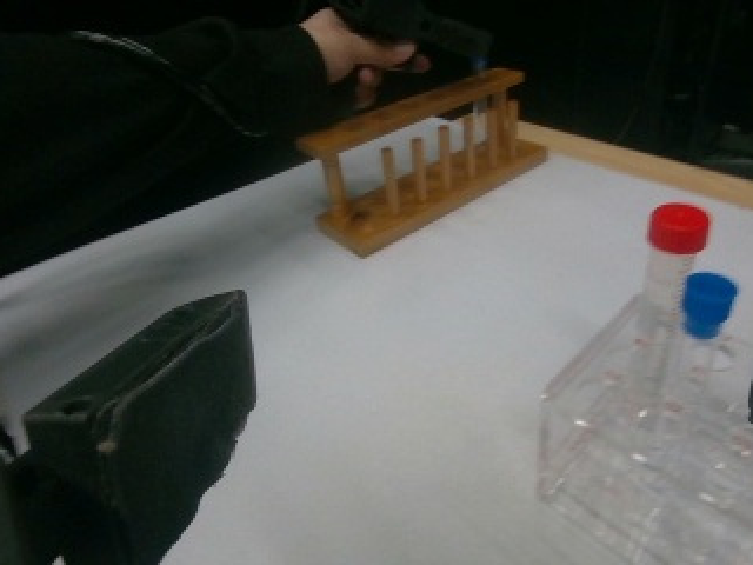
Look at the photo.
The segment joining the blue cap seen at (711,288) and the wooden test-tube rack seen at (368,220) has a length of 30.8 cm.
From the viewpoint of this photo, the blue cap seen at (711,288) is 16.9 cm away.
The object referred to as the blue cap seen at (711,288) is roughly 2.2 cm long.
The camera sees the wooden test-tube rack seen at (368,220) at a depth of 43.0 cm.
